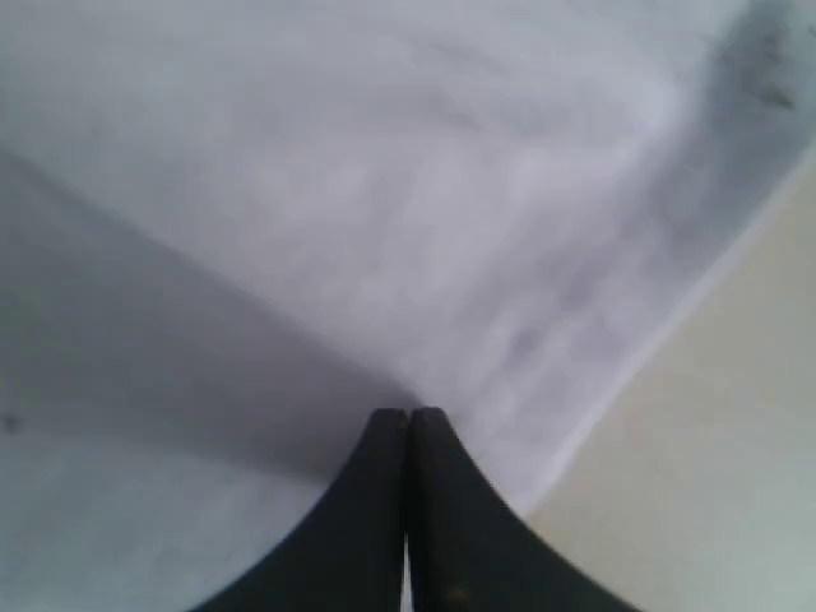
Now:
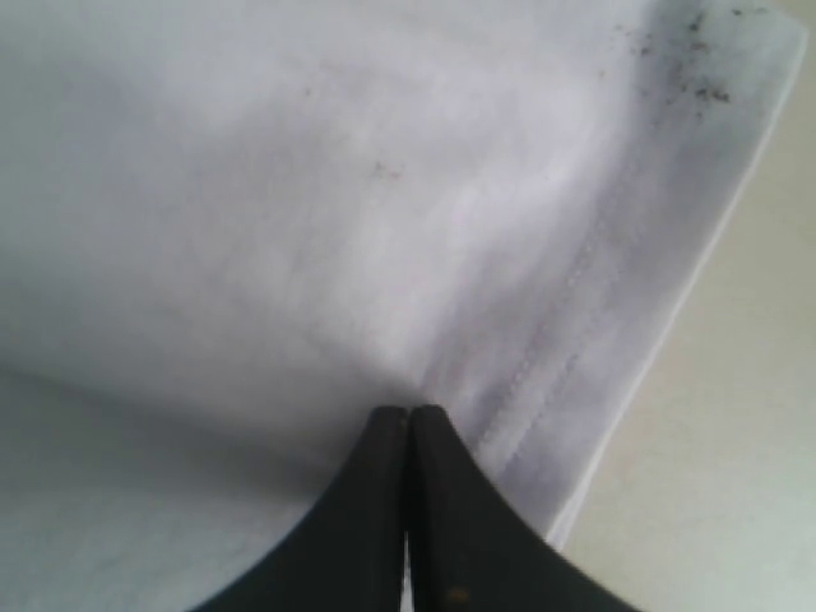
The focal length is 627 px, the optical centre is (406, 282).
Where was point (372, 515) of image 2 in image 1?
on the gripper
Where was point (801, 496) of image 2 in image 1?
[810, 492]
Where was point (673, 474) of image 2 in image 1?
[682, 458]
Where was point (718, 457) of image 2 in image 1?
[726, 446]
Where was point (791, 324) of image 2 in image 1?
[800, 328]
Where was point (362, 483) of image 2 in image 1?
on the gripper
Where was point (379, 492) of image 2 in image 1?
on the gripper
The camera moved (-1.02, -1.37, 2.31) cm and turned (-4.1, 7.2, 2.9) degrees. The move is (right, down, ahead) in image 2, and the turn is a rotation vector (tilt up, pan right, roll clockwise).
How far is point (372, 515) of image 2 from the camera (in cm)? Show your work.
In image 1: it moves with the camera, so can't triangulate
Estimated depth ~ 8.0 cm
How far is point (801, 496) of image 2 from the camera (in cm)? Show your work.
In image 1: (810, 492)
Lens distortion: small
With the camera's turn undone = (810, 492) rotated by (4.1, -7.2, -2.9) degrees = (708, 414)
Disparity in x = 708 - 801 = -93 px
Pixels from centre = 708 - 406 = 302 px
Depth = (focal length * move right - pixels from centre * move ahead) / disparity = (627 * (-1.02) - 302 * 2.31) / (-93) = (-639.54 - 697.62) / (-93) = -1337.16 / (-93) = 14.4 cm
